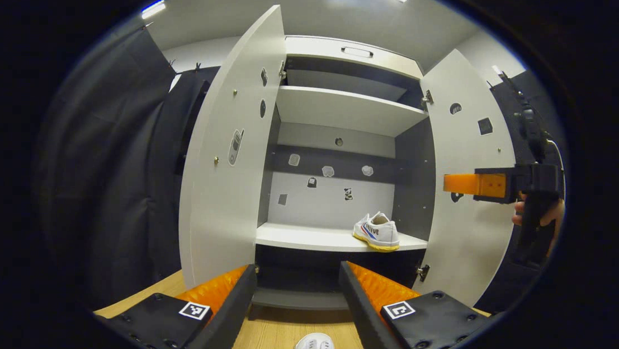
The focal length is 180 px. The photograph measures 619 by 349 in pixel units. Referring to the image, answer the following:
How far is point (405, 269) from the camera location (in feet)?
1.475

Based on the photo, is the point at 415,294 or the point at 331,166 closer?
the point at 415,294

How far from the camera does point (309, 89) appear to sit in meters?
0.467

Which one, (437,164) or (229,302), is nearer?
(229,302)

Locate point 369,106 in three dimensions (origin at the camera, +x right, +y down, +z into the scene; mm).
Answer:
(193, -245, 514)

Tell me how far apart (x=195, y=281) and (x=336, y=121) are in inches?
26.10

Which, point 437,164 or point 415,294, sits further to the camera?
point 437,164

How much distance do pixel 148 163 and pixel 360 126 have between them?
3.221 feet

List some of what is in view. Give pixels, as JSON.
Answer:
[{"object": "wood-grain floor", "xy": [271, 341]}]

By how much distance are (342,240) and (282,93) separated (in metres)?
0.506

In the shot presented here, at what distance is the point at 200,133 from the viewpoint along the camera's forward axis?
0.154 m

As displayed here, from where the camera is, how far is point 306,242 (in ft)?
1.347

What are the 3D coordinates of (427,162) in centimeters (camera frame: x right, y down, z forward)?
(37.6, -4.7, 48.1)

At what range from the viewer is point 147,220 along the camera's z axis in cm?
56.4

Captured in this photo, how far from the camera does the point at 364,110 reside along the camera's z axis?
536mm

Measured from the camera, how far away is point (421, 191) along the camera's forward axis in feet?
1.625

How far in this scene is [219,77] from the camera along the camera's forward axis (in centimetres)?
17.0

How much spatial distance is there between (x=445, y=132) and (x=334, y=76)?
1.535ft
